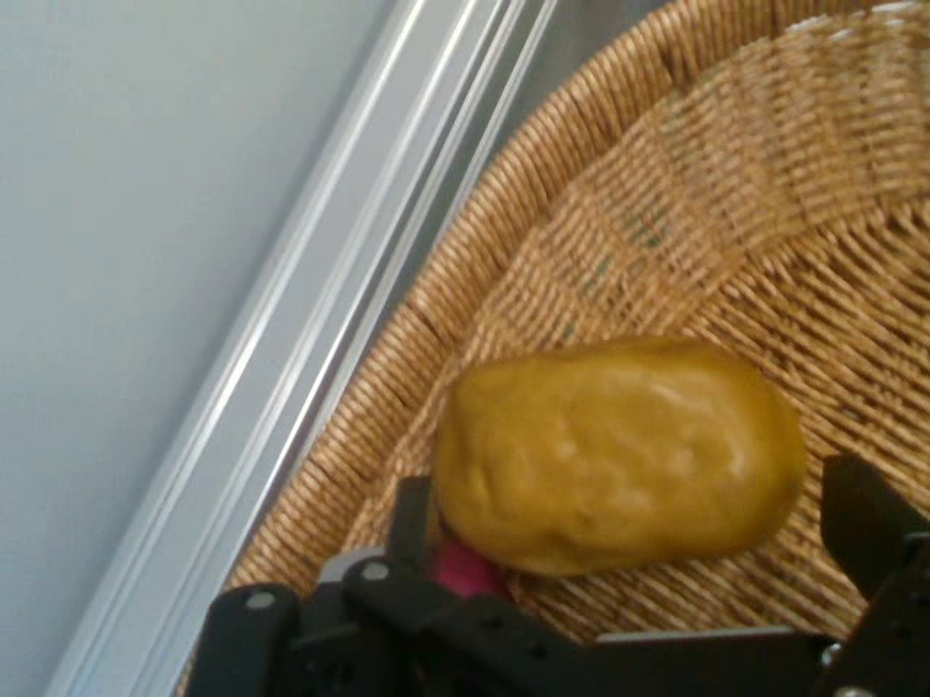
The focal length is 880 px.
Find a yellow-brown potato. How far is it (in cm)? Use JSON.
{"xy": [618, 455], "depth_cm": 20.2}
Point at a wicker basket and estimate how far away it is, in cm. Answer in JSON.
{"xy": [698, 190], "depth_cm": 26.2}
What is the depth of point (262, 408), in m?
0.429
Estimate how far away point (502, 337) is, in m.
0.249
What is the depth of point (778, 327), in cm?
25.3
